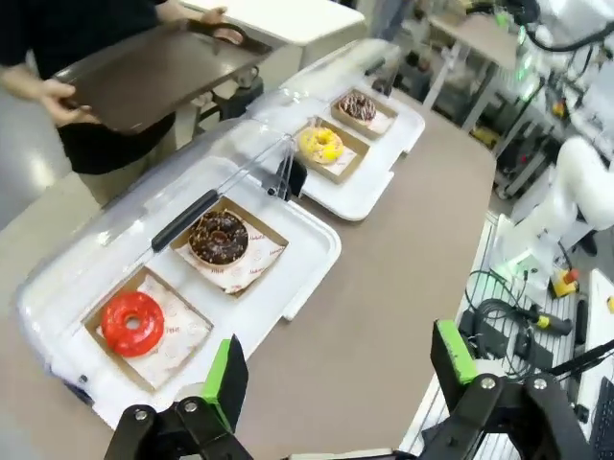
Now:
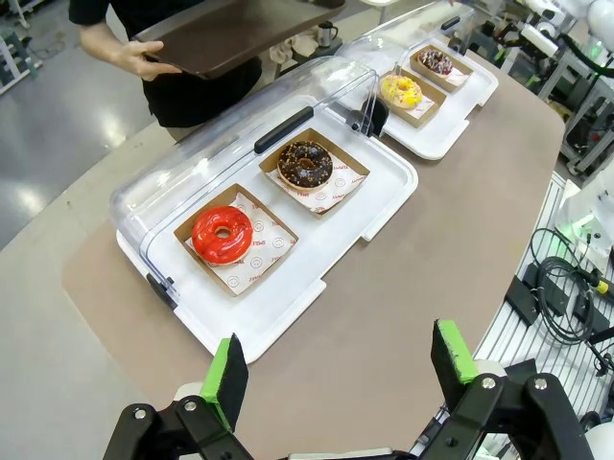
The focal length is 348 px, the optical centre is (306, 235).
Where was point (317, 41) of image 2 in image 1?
[237, 82]
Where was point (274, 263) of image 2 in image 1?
[191, 352]
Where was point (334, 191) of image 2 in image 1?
[251, 264]
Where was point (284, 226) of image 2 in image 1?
[197, 312]
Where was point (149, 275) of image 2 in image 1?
[61, 375]
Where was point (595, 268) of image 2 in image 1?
[534, 304]
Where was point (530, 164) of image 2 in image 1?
[460, 210]
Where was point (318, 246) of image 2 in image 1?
[237, 330]
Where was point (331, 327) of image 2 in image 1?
[258, 415]
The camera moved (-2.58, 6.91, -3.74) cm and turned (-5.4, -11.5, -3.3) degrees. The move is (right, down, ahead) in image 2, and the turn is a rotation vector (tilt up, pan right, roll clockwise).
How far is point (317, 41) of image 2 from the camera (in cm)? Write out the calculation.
In image 1: (237, 82)
Lens distortion: too large to triangulate
Depth ≈ 156.4 cm
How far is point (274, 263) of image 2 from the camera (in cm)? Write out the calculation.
In image 1: (191, 352)
Lens distortion: too large to triangulate
Depth ≈ 51.3 cm
